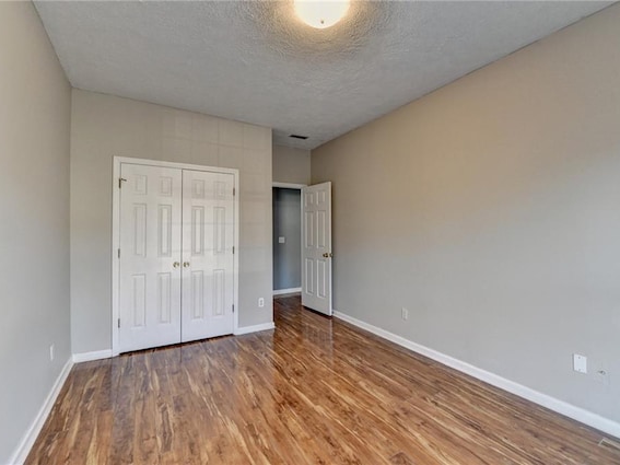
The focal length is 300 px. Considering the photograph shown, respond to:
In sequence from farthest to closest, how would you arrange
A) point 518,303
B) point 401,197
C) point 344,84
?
point 401,197
point 344,84
point 518,303

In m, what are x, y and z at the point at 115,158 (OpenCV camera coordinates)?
(-2.07, -0.79, 3.28)

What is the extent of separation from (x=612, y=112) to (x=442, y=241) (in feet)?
5.11

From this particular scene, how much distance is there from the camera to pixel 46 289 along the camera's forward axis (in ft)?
7.59

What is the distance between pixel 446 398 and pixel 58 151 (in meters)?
3.83

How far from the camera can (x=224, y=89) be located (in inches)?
121

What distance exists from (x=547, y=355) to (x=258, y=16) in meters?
3.21

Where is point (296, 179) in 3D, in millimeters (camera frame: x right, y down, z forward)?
(-216, -903, 5171)

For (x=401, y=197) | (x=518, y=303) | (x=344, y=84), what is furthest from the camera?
(x=401, y=197)

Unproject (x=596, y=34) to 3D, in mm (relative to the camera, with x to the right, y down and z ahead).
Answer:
(1933, -1333, 1931)

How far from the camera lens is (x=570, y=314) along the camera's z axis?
206cm

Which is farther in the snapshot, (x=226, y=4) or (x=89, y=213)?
(x=89, y=213)

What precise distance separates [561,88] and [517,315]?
176cm

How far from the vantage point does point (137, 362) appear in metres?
3.10

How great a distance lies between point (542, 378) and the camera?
2200 millimetres

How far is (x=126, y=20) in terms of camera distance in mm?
2115

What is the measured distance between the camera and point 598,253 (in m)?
1.93

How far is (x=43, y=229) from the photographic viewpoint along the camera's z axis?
2.25m

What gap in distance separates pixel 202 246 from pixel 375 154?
2.49m

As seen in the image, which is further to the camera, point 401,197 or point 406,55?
point 401,197

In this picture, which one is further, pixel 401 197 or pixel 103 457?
pixel 401 197

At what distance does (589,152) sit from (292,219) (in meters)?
5.19

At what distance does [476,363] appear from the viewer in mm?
2663
